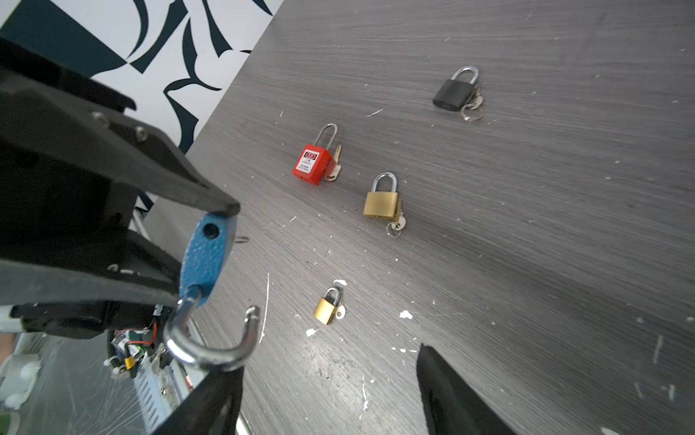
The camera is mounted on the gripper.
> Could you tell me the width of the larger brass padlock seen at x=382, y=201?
3.4 centimetres.
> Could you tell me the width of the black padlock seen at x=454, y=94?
3.5 centimetres.
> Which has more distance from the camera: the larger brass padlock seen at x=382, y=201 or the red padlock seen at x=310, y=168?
The red padlock.
